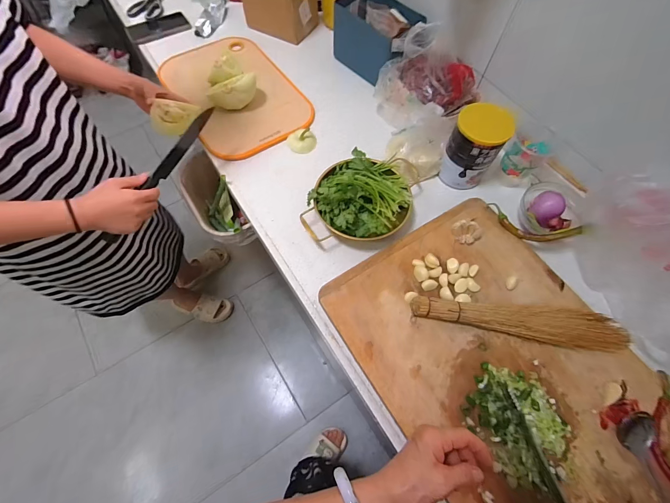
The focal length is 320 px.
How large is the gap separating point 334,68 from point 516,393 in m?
0.86

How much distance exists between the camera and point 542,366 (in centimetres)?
52.9

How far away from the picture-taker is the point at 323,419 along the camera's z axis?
3.879ft

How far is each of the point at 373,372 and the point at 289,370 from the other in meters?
0.84

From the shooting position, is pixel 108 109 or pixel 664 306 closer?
pixel 664 306

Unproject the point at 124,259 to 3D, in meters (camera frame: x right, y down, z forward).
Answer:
(-0.542, 0.020, 0.828)

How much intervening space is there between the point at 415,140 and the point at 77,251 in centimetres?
76.8

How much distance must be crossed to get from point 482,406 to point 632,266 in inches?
13.85

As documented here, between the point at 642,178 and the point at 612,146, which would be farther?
the point at 612,146

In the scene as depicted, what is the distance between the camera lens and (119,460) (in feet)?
3.76

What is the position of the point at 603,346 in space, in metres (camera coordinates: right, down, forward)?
(0.439, 0.155, 0.526)

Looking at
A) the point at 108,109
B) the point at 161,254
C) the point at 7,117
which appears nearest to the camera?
the point at 7,117

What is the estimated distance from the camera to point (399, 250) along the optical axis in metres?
0.60

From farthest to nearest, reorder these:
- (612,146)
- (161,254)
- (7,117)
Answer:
(161,254) > (612,146) > (7,117)

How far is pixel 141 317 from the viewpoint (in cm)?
134.9

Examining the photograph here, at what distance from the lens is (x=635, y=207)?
49.1cm

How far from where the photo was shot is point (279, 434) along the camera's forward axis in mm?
1187

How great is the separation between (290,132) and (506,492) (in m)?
0.76

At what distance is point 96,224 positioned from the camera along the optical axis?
1.694ft

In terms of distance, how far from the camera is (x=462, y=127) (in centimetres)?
59.1

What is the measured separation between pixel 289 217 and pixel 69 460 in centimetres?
125.4

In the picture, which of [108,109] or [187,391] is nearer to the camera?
[187,391]

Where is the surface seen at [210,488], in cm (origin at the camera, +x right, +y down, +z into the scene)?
(-43.2, 82.6, 111.8)
